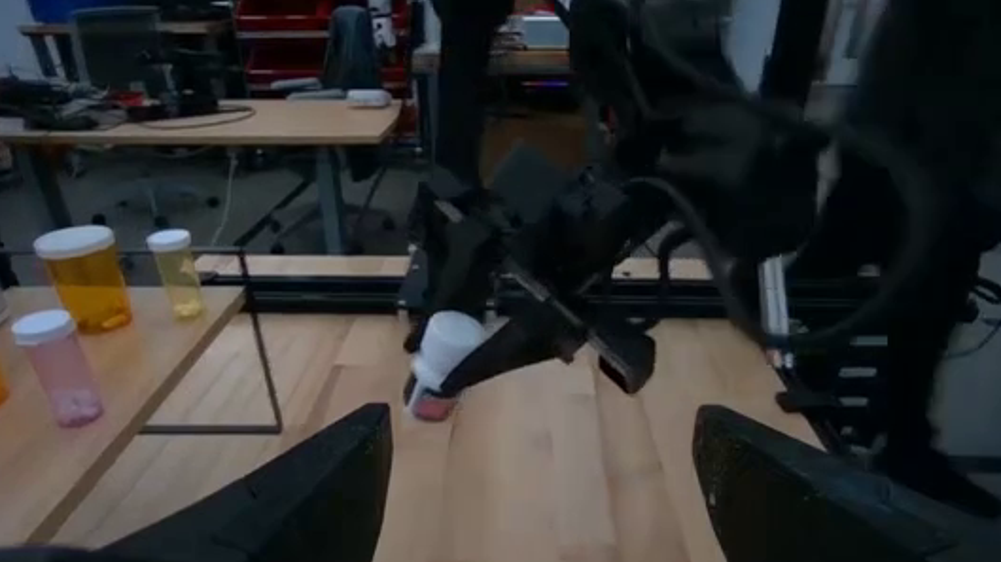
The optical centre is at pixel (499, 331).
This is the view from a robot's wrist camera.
**Question:** What is the 3D position of the pink vial relative to the camera, given as x, y, z in inches with axes x right, y down, z forward?
**Answer:** (-9.2, -0.1, 12.4)

**Question:** Measured from the camera, what are the coordinates of the small white bottle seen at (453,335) along x right, y down, z forward? Please use inches.
**Answer:** (-1.0, 0.1, 13.9)

